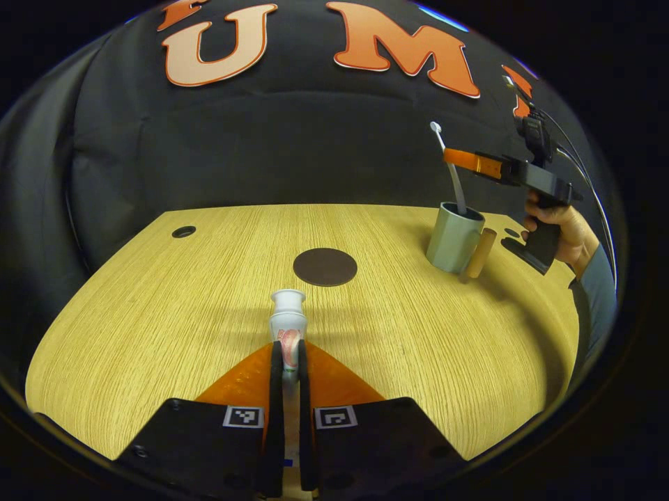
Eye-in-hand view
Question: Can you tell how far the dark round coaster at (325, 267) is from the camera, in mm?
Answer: 351

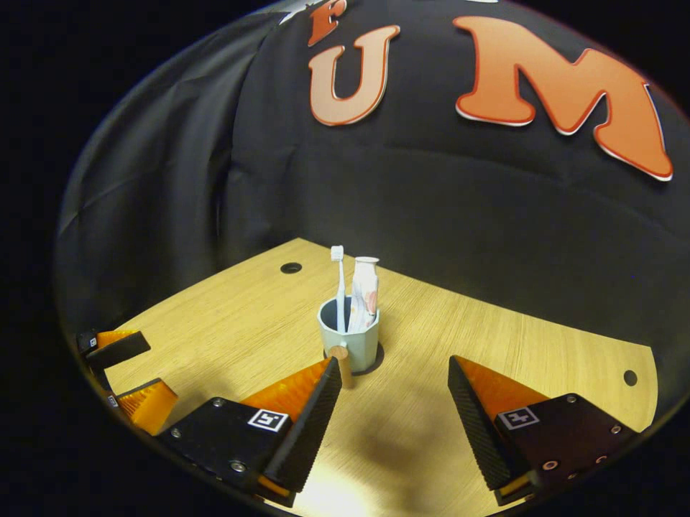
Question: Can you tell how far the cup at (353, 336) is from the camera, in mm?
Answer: 266

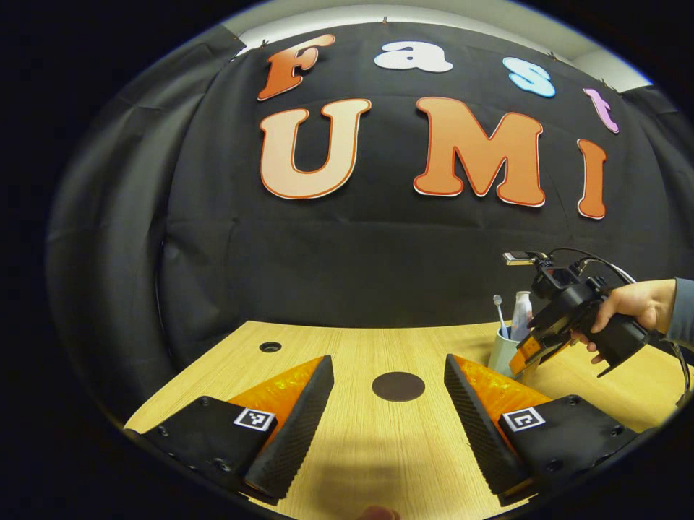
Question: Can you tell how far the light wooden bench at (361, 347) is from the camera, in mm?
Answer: 529

